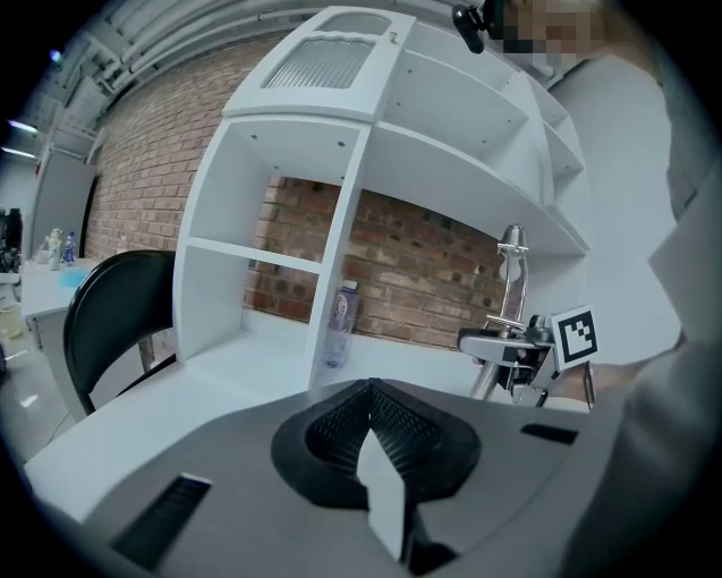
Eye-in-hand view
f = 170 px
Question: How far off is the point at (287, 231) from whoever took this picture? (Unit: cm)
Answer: 51.7cm or so.

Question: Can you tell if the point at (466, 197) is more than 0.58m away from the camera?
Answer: no

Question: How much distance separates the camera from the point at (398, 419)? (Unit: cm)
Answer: Maybe 7.3cm.

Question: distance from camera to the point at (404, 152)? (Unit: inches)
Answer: That's 10.5in.

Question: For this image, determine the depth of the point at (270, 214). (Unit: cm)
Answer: It's 50.7cm away.

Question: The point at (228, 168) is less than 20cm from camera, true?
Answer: no

